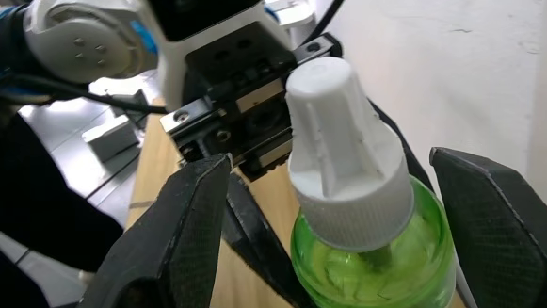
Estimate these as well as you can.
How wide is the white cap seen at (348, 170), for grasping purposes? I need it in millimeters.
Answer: 27 millimeters
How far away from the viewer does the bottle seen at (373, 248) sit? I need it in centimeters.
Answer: 8.8 centimeters
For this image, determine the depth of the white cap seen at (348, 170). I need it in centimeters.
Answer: 8.2 centimeters
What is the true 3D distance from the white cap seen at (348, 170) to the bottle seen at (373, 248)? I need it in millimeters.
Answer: 22 millimeters
